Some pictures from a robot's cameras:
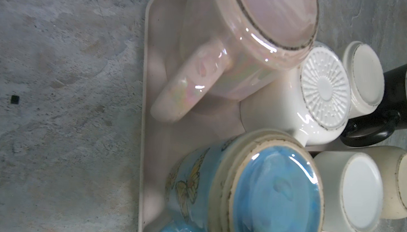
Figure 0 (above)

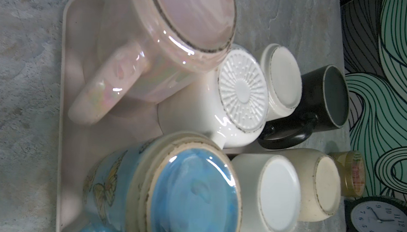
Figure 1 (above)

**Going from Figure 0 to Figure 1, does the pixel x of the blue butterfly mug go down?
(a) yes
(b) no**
(a)

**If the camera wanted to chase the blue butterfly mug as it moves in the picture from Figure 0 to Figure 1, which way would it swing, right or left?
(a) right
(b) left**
(b)

